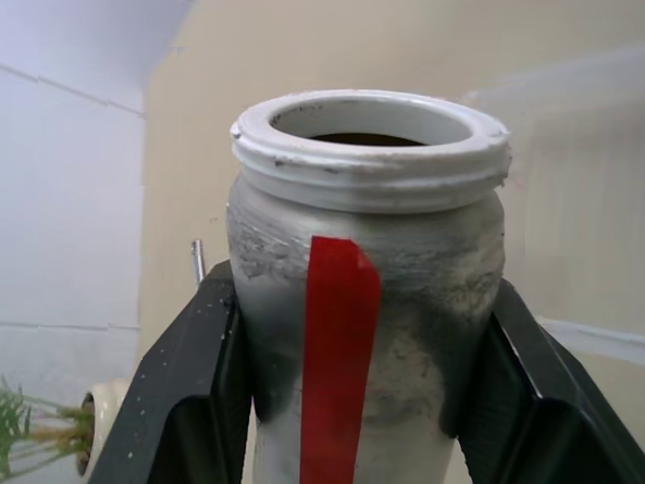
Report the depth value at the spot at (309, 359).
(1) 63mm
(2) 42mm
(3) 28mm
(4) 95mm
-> (1) 63mm
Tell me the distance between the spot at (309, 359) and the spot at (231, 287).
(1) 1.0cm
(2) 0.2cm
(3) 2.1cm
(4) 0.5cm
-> (3) 2.1cm
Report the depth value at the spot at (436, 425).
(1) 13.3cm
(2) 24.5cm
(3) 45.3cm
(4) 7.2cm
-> (4) 7.2cm
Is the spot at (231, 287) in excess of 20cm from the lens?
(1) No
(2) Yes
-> (1) No
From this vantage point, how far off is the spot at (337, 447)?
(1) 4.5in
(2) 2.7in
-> (2) 2.7in
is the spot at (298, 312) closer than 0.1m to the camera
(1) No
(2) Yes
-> (2) Yes
